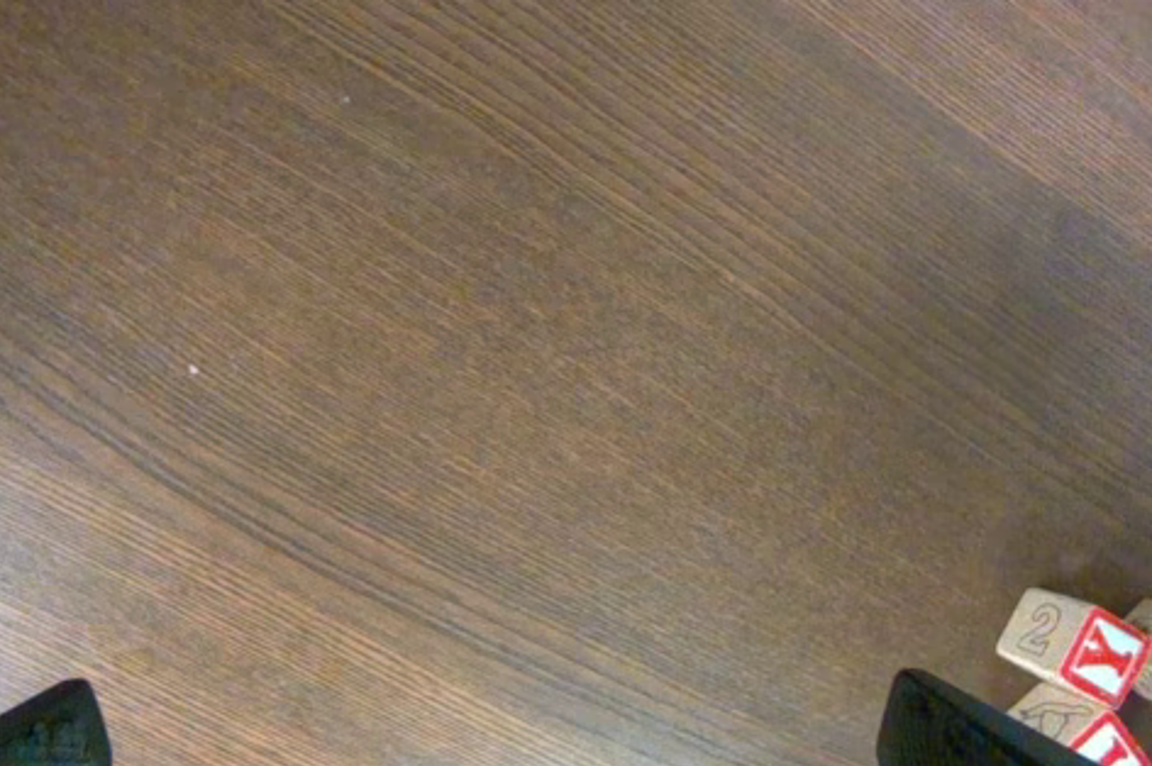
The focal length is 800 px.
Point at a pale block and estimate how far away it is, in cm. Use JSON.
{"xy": [1065, 642], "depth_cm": 28.8}
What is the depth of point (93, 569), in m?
0.270
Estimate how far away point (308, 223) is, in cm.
27.5
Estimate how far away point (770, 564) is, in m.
0.301
